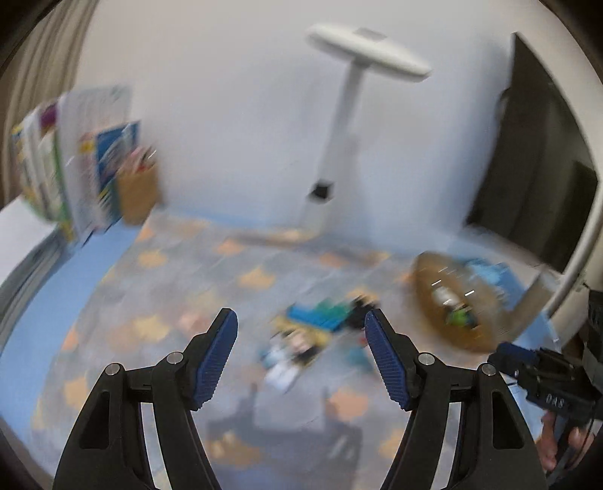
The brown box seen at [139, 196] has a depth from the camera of 37.5cm.
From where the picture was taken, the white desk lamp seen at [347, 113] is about 32.0cm away.
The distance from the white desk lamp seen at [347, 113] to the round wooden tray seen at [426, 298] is 31.6cm.
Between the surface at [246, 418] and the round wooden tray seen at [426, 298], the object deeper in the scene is the round wooden tray seen at [426, 298].
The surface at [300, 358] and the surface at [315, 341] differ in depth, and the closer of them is the surface at [300, 358].
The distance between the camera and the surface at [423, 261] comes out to 40.9cm.
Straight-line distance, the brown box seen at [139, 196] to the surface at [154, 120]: 17.1cm.
